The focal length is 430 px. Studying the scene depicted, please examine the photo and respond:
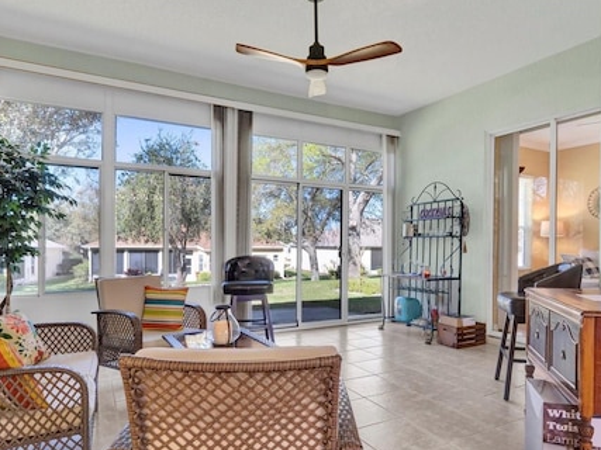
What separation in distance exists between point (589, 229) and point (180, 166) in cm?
516

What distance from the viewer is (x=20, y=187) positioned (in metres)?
3.59

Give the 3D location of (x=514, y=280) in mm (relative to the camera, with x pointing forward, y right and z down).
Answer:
(5227, 2688, 703)

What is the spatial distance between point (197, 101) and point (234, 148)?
0.67m

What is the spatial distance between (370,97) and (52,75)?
3.71 metres

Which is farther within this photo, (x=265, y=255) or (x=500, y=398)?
(x=265, y=255)

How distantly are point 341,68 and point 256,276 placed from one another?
257 centimetres

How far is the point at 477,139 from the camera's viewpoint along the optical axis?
5369mm

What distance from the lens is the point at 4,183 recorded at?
3545 mm

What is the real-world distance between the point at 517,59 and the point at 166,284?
4.62 metres

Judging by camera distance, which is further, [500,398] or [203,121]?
[203,121]

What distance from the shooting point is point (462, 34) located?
13.3 ft

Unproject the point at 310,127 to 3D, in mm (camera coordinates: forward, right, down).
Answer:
(6020, 144, -1349)

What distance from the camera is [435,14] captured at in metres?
3.71

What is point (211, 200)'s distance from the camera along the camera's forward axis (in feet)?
17.1

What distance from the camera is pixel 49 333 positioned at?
9.50 feet

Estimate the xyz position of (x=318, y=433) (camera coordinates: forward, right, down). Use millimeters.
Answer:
(1131, 50, 571)

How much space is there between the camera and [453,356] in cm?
434

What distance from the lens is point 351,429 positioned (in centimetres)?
124

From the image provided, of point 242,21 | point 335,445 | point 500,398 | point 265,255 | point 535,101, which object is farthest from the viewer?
point 265,255

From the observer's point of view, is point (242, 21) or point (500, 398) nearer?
point (500, 398)

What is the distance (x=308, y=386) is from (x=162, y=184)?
4359mm

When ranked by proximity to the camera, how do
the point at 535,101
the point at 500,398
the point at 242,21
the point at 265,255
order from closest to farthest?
the point at 500,398
the point at 242,21
the point at 535,101
the point at 265,255
